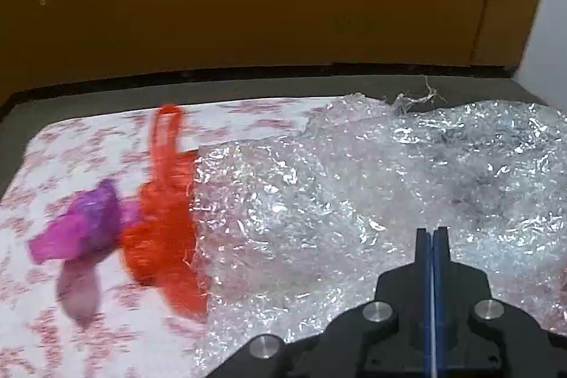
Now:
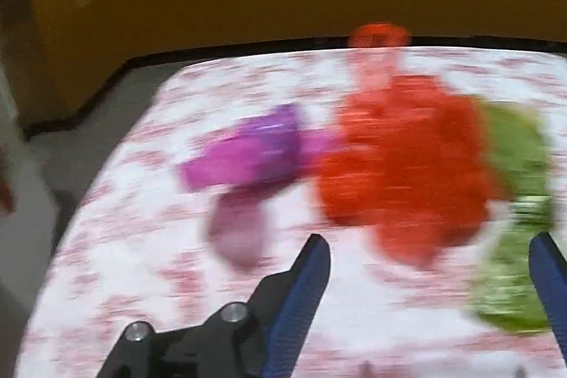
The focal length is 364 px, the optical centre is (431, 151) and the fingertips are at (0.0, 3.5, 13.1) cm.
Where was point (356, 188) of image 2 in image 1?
[147, 257]
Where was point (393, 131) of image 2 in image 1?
[164, 211]
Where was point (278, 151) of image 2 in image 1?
[96, 225]
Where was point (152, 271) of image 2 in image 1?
[26, 326]
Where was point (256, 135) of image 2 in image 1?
[81, 211]
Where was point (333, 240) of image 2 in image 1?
[140, 298]
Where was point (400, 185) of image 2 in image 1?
[177, 254]
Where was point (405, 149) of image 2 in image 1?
[174, 226]
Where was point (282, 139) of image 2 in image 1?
[97, 214]
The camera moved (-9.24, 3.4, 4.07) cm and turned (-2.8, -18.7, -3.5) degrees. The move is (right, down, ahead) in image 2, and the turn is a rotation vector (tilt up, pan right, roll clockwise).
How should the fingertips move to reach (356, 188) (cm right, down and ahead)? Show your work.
Same point in image 1: (147, 257)
Lens distortion: too large to triangulate
Depth ≈ 22.2 cm
Right of the camera = (x − centre x) × depth ÷ focal length = (356 − 431) × 22.2 ÷ 364 = -4.6 cm
Down from the camera = (y − centre y) × depth ÷ focal length = (188 − 151) × 22.2 ÷ 364 = 2.3 cm
From the fingertips = (right, down, depth) − fingertips = (-4.6, 2.3, 22.2) − (0.0, 3.5, 13.1) = (-4.6, -1.2, 9.1) cm
If I closed now, would that point be between the fingertips? no
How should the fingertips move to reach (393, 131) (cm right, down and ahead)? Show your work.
Same point in image 1: (164, 211)
Lens distortion: too large to triangulate
Depth ≈ 21.3 cm
Right of the camera = (x − centre x) × depth ÷ focal length = (393 − 431) × 21.3 ÷ 364 = -2.2 cm
Down from the camera = (y − centre y) × depth ÷ focal length = (131 − 151) × 21.3 ÷ 364 = -1.2 cm
From the fingertips = (right, down, depth) − fingertips = (-2.2, -1.2, 21.3) − (0.0, 3.5, 13.1) = (-2.2, -4.7, 8.2) cm
If I closed now, would that point be between the fingertips? no
